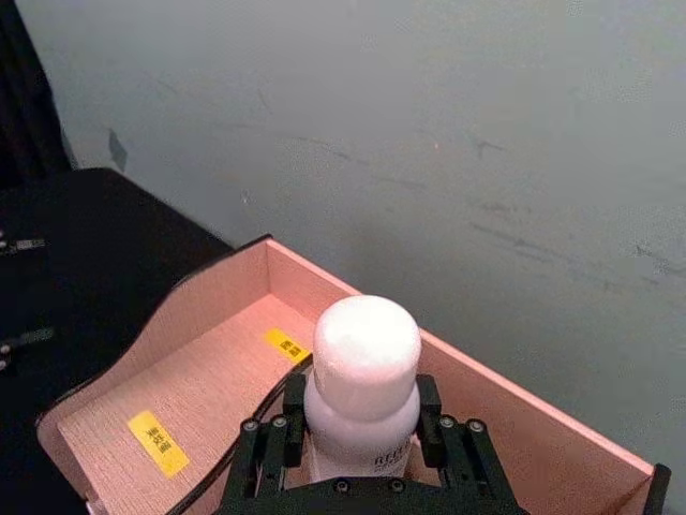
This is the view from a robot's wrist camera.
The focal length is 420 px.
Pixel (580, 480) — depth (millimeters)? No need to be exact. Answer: 213
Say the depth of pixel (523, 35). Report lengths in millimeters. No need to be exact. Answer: 232
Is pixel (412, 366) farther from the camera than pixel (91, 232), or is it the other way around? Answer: pixel (91, 232)
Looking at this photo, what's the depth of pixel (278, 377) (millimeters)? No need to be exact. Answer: 289
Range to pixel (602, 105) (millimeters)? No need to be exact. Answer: 222
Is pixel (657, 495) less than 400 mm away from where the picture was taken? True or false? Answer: true
